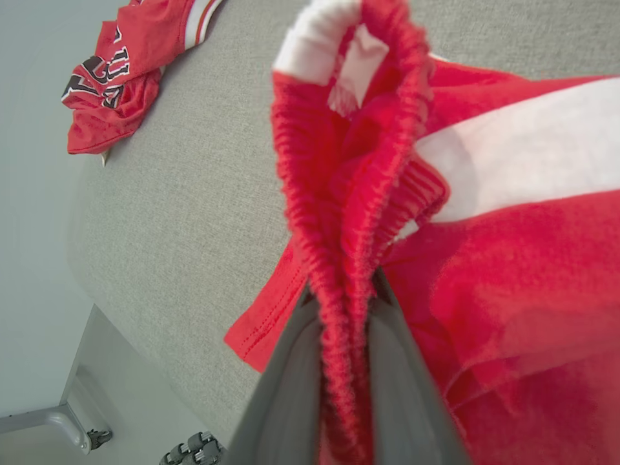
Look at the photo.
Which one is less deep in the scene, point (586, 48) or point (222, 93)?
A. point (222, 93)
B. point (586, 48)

B

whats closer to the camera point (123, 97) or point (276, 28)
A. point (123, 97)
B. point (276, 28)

B

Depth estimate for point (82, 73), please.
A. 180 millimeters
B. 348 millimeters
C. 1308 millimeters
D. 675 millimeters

B

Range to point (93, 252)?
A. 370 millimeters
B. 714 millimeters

A

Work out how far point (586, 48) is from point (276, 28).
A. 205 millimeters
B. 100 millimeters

A

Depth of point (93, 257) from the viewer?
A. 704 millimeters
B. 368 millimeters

B

